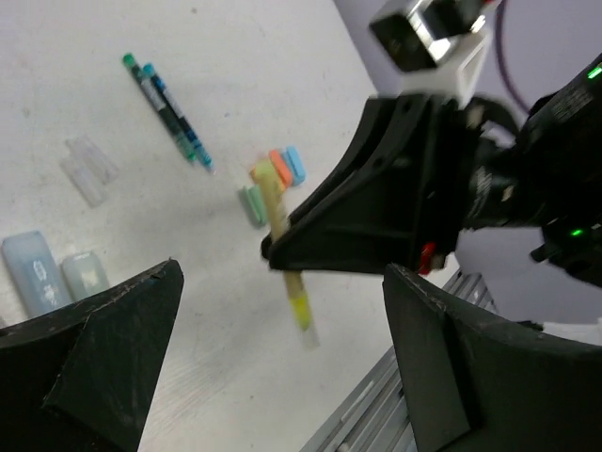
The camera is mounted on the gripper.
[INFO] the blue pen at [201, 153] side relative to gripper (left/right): Left.
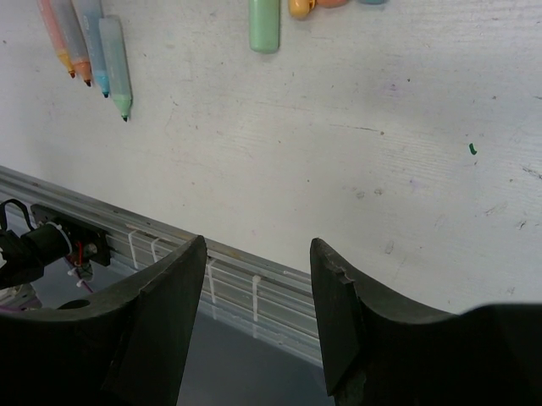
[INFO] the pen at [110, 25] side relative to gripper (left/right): Left.
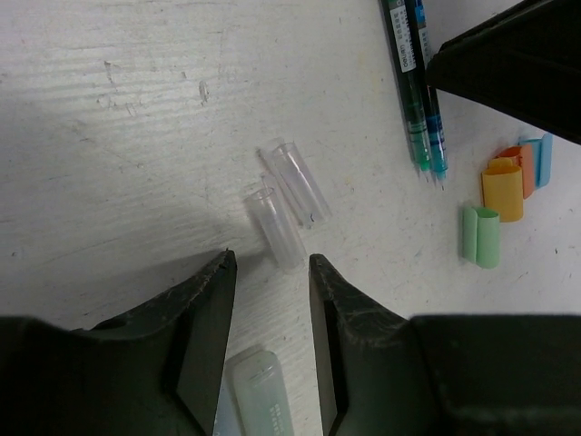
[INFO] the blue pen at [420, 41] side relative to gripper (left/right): Right.
